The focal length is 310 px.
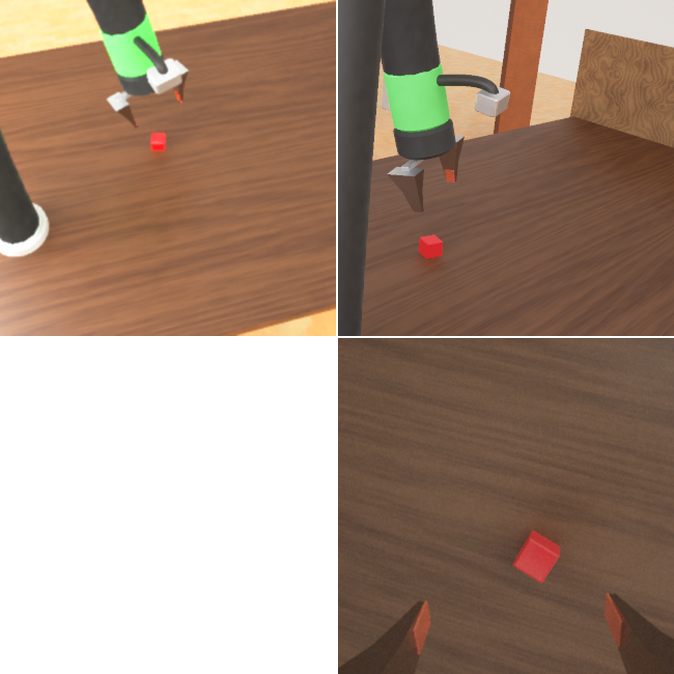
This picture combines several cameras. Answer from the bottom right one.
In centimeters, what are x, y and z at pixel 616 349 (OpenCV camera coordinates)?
(7.4, -10.5, 20.0)

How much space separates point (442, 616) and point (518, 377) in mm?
196

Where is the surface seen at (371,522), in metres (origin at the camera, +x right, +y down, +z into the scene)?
(-0.110, 0.013, 0.254)

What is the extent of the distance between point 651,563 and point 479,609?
0.136 metres

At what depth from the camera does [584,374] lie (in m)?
0.206

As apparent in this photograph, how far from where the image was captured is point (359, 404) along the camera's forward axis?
24.0 centimetres

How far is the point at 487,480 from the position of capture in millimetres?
231

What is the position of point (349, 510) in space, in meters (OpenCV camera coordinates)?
(-0.128, 0.004, 0.256)

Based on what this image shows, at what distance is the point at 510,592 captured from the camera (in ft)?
0.793

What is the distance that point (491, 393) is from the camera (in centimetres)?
22.0

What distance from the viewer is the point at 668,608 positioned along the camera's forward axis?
0.221m

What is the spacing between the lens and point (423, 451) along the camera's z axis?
0.775 ft

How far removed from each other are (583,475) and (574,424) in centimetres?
3.6

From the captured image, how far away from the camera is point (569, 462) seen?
0.713ft

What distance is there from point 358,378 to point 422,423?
0.061 m

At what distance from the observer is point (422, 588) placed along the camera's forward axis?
0.837ft
